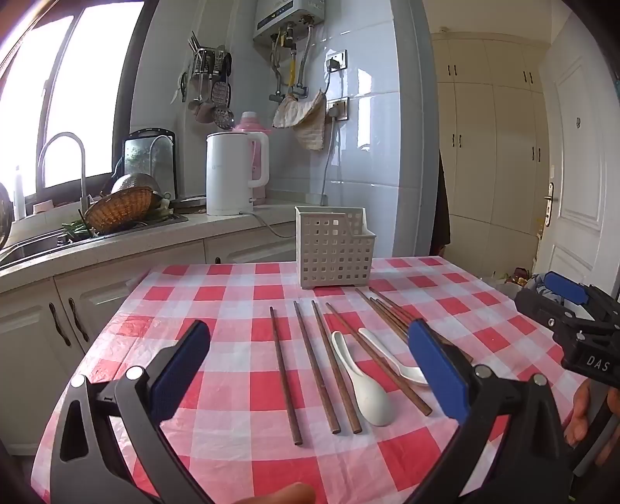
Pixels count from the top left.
Q: How far from the camera would you say the wicker basket near (120,209) is, in millimeters? Roughly is fine.
A: 450 millimeters
Q: distance from camera to the red-and-white checked table near (232,391), in millimeters? Roughly is fine.
A: 218 millimeters
Q: Which is farther away in this picture, the spot at (301,62) or the white perforated utensil basket near (333,250)?
A: the spot at (301,62)
Q: So how far away from us is the spot at (278,180) in this picture, in millimeters? Roughly is fine.
A: 1042 millimeters
Q: how far away is the spot at (356,367) from the camera in this shot
Report lengths in millimeters. Roughly is fine.
A: 258 millimeters
Q: The spot at (480,303) and the white kettle near (228,174): which of them is farther from the lens?
A: the white kettle near (228,174)
